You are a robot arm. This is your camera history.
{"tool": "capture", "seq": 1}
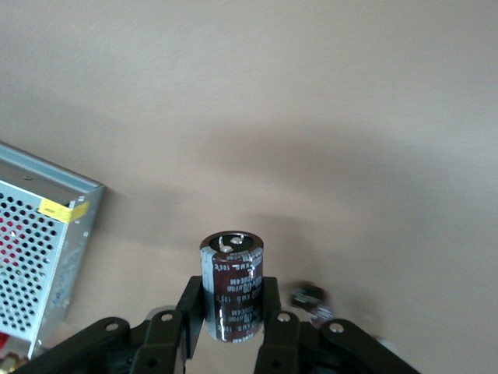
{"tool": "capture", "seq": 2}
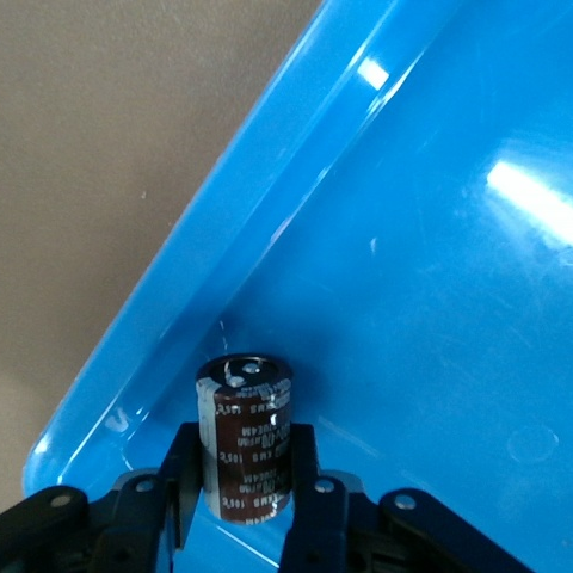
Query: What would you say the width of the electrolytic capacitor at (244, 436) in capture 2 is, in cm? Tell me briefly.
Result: The estimated width of the electrolytic capacitor at (244, 436) in capture 2 is 2.7 centimeters.
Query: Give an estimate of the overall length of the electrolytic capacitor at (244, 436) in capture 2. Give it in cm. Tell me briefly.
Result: A ruler laid along the electrolytic capacitor at (244, 436) in capture 2 would read about 5.2 centimeters.
